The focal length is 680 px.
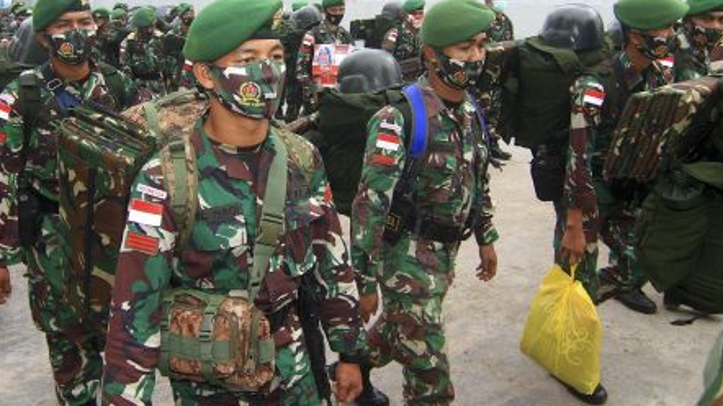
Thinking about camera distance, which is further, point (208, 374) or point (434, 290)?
point (434, 290)

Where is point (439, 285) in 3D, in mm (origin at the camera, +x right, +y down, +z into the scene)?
(319, 343, 2856)

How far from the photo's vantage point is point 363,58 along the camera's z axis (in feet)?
12.0

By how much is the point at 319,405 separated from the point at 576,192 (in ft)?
6.30

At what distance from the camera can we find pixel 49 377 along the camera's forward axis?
386 centimetres

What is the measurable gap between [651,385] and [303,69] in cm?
582

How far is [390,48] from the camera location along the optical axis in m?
9.23

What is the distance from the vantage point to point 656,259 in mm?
2517

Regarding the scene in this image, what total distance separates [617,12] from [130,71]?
24.5 ft

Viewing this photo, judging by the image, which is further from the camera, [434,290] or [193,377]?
[434,290]

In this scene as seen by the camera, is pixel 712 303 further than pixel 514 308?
No

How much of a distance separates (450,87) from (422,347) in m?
1.08

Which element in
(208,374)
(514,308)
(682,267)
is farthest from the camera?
(514,308)

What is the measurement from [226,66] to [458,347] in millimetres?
2766

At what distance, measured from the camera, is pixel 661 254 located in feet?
8.22

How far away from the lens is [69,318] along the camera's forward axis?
2.86 meters

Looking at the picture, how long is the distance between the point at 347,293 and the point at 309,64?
6521mm

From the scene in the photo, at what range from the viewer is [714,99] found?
248 cm

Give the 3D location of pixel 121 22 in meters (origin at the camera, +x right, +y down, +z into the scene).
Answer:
(-4.55, -3.43, 12.71)

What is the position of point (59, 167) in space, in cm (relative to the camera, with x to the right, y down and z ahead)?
(-104, -12, 228)

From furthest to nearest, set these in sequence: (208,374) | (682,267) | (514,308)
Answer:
(514,308)
(682,267)
(208,374)

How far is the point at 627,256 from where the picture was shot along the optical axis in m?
4.09

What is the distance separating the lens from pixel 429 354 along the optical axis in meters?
2.80
